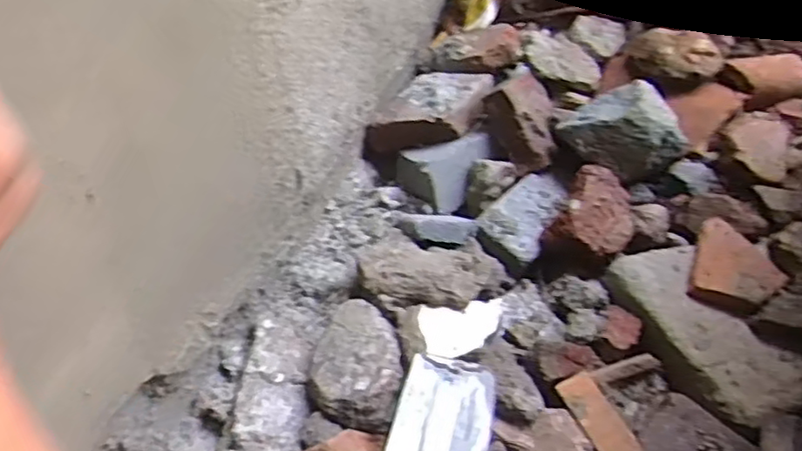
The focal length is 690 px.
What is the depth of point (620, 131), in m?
0.755
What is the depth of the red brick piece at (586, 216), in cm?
75.2
